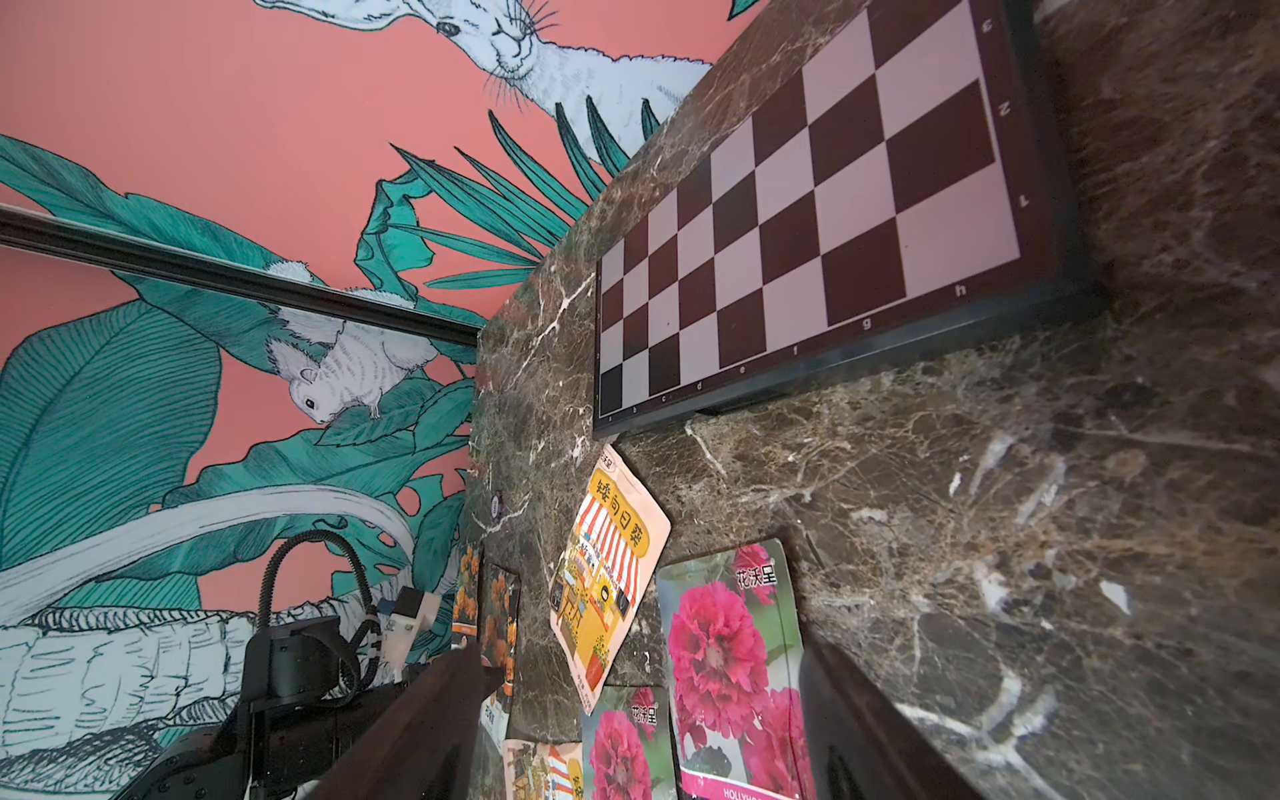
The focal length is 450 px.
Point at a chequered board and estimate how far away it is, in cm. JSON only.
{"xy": [842, 215], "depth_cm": 19.1}
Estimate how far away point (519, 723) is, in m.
0.456
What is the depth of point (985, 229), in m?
0.146
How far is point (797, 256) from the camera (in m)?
0.207
